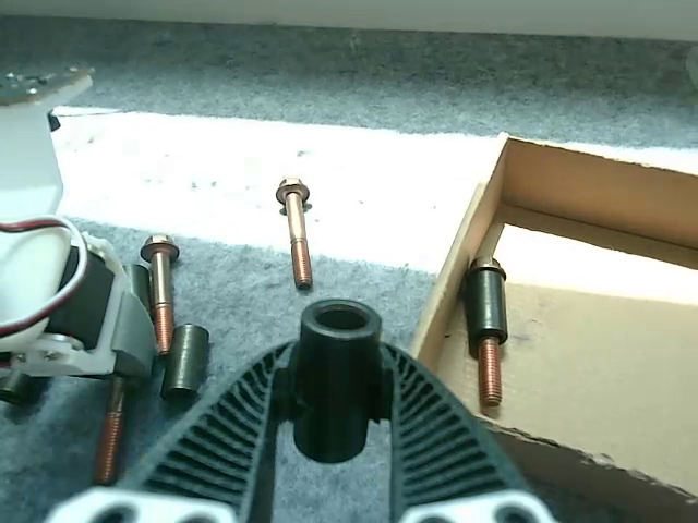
The upright sleeve seen at <341, 392> appears at a camera distance of 11 centimetres.
Of the spot at <333, 97> and the cardboard box seen at <589, 191>, the one in front from the camera's view is the cardboard box seen at <589, 191>.
Looking through the camera, the spot at <187, 95> is about 39 centimetres away.
